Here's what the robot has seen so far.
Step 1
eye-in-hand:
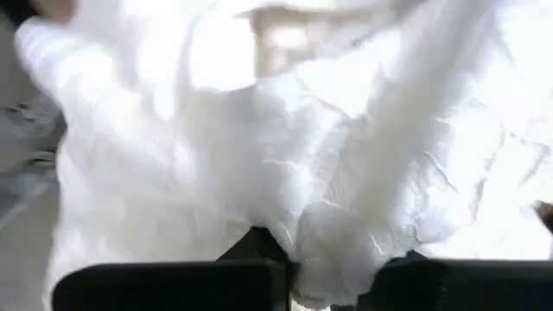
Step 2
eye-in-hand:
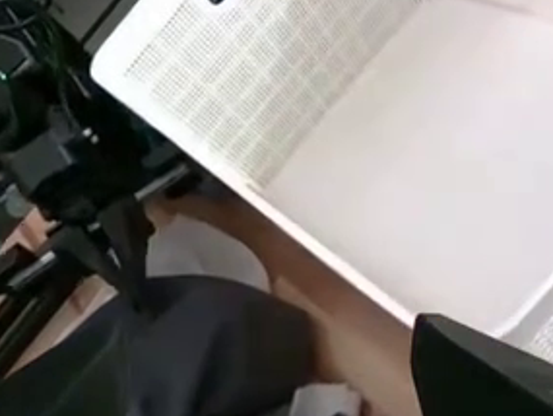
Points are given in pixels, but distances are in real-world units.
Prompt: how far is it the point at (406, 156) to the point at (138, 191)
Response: 0.226 metres

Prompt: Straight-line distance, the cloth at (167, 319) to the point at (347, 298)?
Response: 0.148 metres

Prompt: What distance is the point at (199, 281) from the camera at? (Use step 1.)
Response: 0.034 metres

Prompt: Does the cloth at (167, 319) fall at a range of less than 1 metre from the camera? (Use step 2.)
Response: Yes

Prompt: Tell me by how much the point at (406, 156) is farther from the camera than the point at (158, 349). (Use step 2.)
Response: 0.103 metres

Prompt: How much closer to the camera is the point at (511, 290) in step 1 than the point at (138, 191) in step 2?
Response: 0.469 metres

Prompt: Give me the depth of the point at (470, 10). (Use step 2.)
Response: 0.589 metres

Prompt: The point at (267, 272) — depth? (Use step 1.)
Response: 0.034 metres

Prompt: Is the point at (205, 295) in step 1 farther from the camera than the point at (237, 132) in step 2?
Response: No

